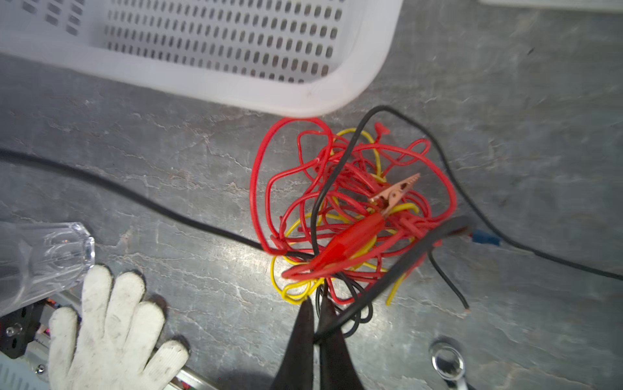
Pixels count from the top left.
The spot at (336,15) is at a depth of 195 millimeters.
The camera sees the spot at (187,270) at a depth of 217 millimeters.
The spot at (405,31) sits 188 millimeters from the camera.
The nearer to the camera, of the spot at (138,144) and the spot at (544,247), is the spot at (544,247).
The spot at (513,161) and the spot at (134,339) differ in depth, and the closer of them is the spot at (513,161).
